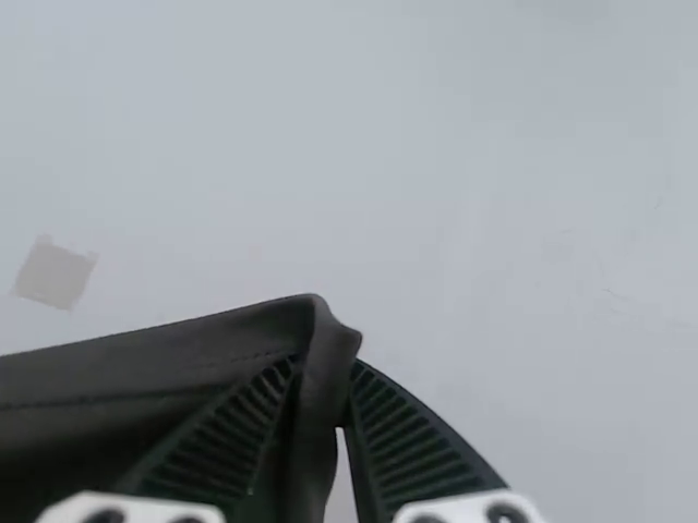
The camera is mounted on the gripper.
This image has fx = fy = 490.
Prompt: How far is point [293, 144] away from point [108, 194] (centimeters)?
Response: 19.4 cm

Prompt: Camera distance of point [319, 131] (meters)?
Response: 0.498 m

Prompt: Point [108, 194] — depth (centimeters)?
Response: 49.9 cm

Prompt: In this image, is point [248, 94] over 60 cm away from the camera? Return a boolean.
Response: false

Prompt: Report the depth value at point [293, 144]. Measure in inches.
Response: 19.6 in

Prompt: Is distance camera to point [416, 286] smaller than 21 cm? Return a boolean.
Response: false

